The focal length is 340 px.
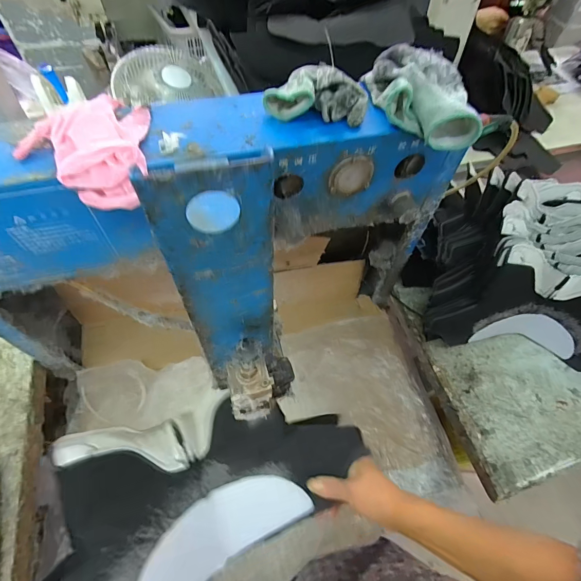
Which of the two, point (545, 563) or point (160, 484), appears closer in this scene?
point (545, 563)

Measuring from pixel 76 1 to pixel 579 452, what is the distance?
1242 millimetres

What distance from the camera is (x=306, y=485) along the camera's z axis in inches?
15.94

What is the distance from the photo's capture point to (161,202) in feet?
0.49

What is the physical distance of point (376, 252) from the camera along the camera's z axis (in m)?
0.65

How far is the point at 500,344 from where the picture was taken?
66.5 centimetres

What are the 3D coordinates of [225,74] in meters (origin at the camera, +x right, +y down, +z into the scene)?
(-0.109, -0.365, 0.578)

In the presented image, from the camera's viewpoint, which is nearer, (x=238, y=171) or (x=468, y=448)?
(x=238, y=171)

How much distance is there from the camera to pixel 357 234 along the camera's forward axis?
0.69 meters

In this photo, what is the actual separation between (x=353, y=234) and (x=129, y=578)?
23.84 inches

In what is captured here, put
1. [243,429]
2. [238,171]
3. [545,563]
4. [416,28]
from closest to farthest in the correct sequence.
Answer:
1. [238,171]
2. [545,563]
3. [243,429]
4. [416,28]

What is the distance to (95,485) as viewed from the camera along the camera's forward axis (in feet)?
1.15

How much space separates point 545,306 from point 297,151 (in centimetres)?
53.3

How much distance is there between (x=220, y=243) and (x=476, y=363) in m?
0.63

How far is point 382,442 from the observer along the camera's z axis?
2.047 ft

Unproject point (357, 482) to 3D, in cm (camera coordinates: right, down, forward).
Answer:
(7.4, 21.4, 38.1)

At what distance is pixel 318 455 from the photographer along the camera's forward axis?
0.41 m

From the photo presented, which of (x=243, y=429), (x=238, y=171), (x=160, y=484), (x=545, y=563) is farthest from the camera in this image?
(x=243, y=429)

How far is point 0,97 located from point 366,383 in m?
1.01

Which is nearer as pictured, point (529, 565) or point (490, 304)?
point (529, 565)

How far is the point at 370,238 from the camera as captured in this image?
0.69m

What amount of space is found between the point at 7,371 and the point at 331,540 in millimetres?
606

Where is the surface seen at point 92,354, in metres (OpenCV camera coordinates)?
(-0.391, 0.126, 0.675)
